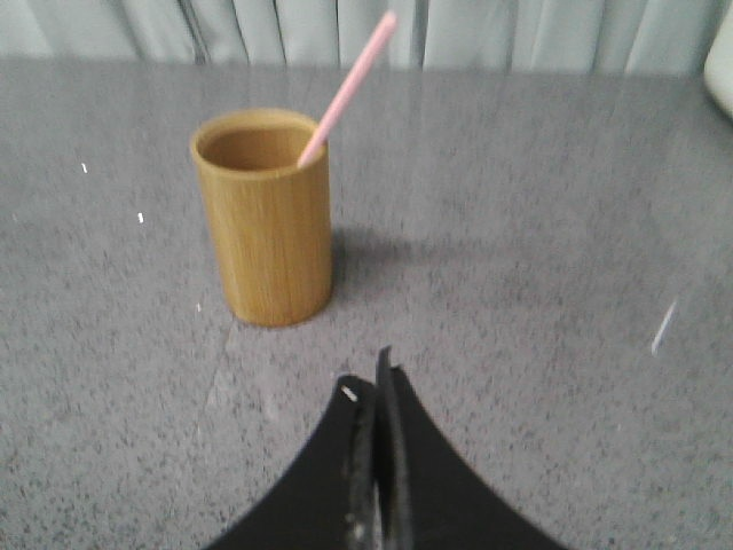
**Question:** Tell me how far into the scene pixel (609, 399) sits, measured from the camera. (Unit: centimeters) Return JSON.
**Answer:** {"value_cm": 35.5}

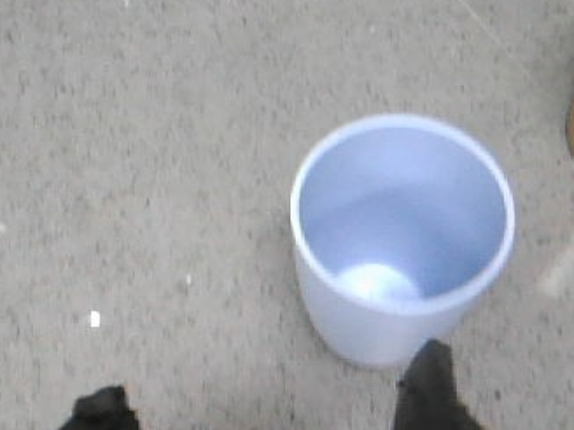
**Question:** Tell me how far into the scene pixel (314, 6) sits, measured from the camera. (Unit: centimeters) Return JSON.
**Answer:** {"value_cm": 48.1}

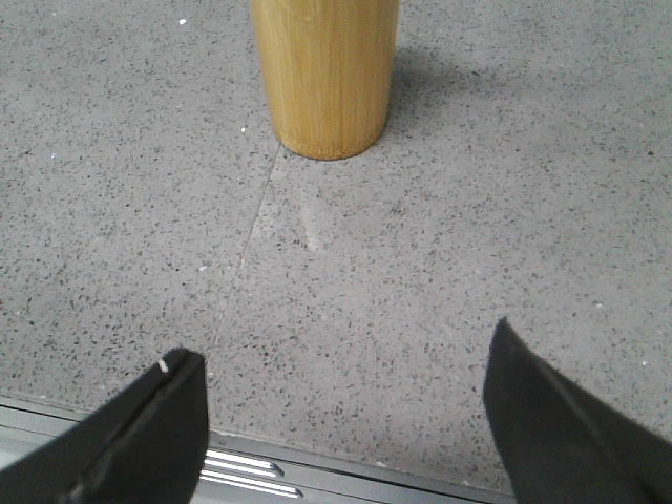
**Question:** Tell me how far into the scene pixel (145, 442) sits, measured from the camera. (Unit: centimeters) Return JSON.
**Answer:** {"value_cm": 8.5}

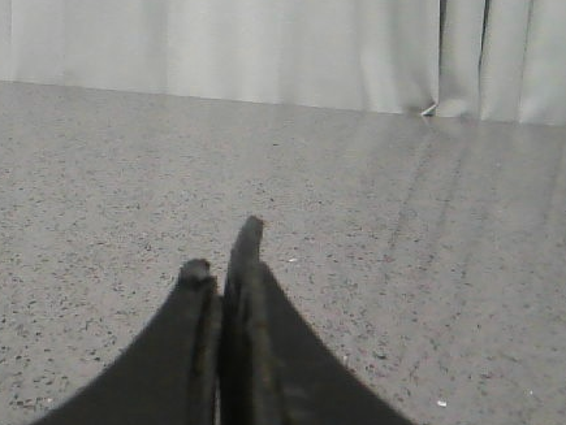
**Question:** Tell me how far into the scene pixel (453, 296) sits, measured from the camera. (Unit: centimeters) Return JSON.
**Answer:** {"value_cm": 37.3}

